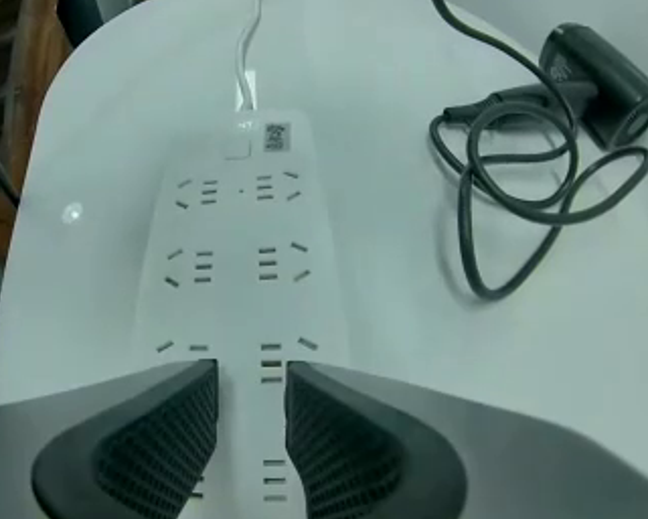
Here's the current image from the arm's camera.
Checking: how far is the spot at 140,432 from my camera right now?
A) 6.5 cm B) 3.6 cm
A) 6.5 cm
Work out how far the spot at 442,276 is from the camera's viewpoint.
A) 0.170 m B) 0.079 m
A) 0.170 m
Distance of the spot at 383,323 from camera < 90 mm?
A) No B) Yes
A) No
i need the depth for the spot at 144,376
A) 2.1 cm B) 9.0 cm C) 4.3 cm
B) 9.0 cm
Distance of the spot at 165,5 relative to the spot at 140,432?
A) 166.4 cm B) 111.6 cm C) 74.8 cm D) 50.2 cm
D) 50.2 cm
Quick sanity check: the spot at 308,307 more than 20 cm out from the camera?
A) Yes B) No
B) No
